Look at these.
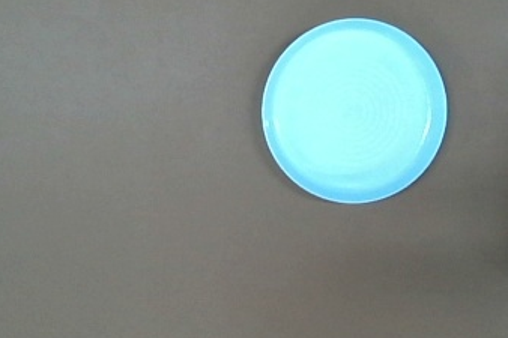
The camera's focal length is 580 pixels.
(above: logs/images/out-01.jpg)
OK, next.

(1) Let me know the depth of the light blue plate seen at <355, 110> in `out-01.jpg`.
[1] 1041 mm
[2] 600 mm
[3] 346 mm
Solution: 2
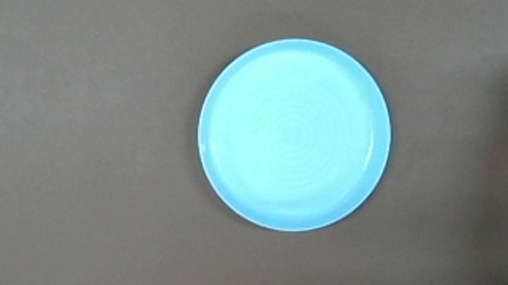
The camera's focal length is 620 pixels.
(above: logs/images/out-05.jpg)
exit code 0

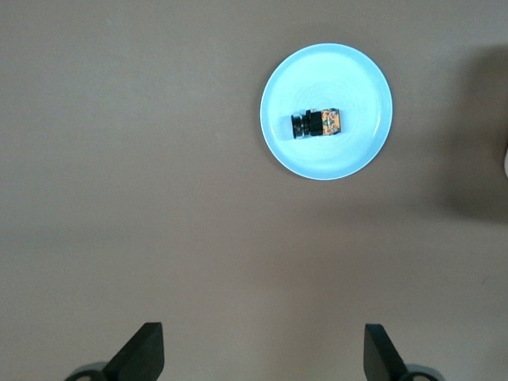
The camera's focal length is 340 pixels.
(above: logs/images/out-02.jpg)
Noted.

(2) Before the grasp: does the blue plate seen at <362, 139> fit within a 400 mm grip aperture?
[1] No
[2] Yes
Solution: 2
